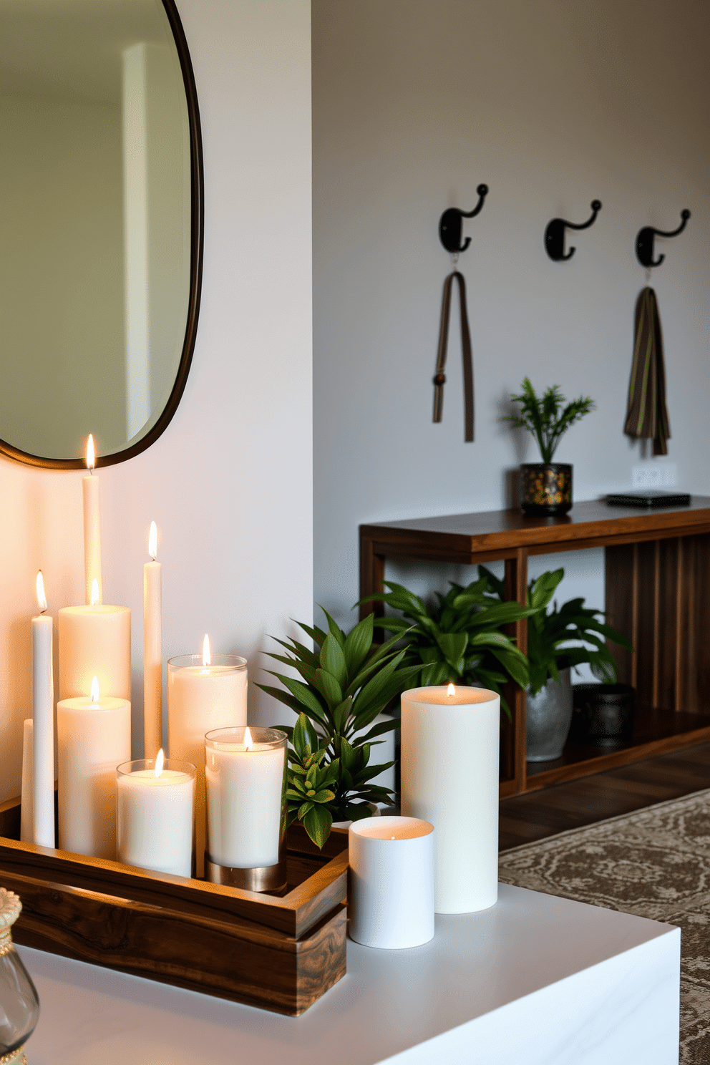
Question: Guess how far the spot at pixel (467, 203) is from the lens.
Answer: 3.21 metres.

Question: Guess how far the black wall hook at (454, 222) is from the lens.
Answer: 3.17 metres.

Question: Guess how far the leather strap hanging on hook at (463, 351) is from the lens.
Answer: 3.23 metres.

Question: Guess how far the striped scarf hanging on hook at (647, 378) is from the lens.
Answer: 3.59 metres.

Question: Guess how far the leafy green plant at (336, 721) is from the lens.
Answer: 1.88 metres.

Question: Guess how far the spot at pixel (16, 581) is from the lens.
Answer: 1.82 metres.

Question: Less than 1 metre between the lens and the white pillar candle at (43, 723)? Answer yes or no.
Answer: No.

